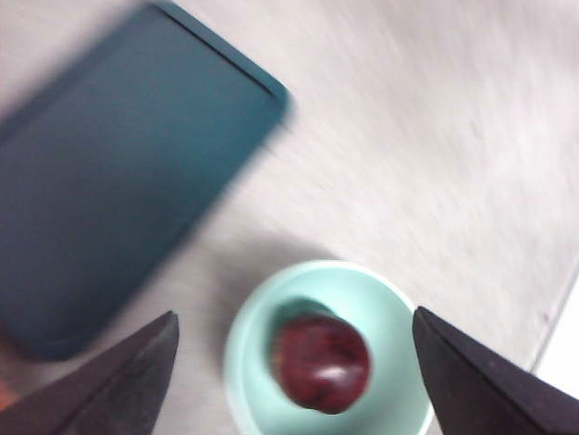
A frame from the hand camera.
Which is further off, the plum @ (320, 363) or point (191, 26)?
Point (191, 26).
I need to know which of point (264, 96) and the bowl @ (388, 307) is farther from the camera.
Point (264, 96).
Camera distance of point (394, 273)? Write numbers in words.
Thirty-one centimetres.
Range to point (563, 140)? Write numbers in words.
Thirty-seven centimetres.
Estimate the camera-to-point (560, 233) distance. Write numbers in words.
Thirty-four centimetres.
